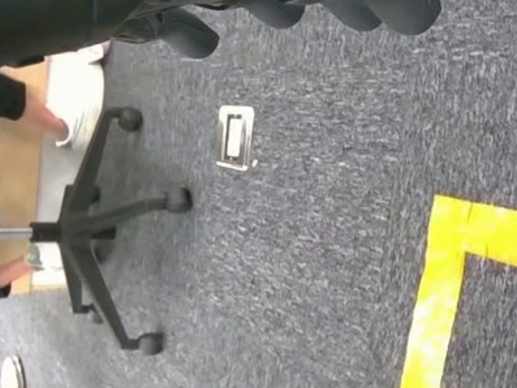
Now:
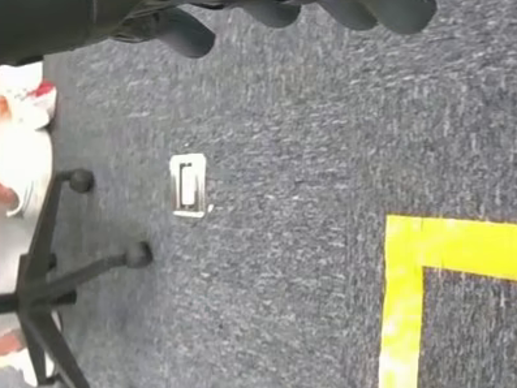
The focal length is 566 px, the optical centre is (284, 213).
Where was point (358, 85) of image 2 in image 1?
[422, 54]
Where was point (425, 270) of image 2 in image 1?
[467, 256]
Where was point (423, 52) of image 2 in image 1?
[497, 27]
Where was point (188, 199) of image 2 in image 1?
[233, 151]
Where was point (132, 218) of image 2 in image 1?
[175, 162]
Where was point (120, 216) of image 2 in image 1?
[164, 159]
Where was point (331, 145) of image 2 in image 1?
[385, 114]
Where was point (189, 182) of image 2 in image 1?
[236, 134]
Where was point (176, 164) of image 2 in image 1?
[225, 114]
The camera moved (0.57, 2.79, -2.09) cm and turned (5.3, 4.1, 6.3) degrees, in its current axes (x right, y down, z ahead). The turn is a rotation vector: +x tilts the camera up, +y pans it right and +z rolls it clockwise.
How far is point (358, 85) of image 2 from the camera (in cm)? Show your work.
In image 1: (422, 54)
Lens distortion: small
Without the rotation = (422, 54) rotated by (-5.3, -4.1, -6.3) degrees = (363, 99)
Parallax in y = 99 - 85 = 14 px
Pixels from centre = 99 - 213 = -114 px
Depth = (focal length · move down - pixels from centre · move ahead) / parallax = (566 · 2.79 - (-114) · (-2.09)) / 14 = (1579.14 - 238.26) / 14 = 1340.88 / 14 = 95.8 cm
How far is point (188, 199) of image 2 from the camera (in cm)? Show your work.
In image 1: (233, 151)
Lens distortion: small
Without the rotation = (233, 151) rotated by (-5.3, -4.1, -6.3) degrees = (189, 211)
Parallax in y = 211 - 199 = 12 px
Pixels from centre = 211 - 213 = -2 px
Depth = (focal length · move down - pixels from centre · move ahead) / parallax = (566 · 2.79 - (-2) · (-2.09)) / 12 = (1579.14 - 4.18) / 12 = 1574.96 / 12 = 131.2 cm
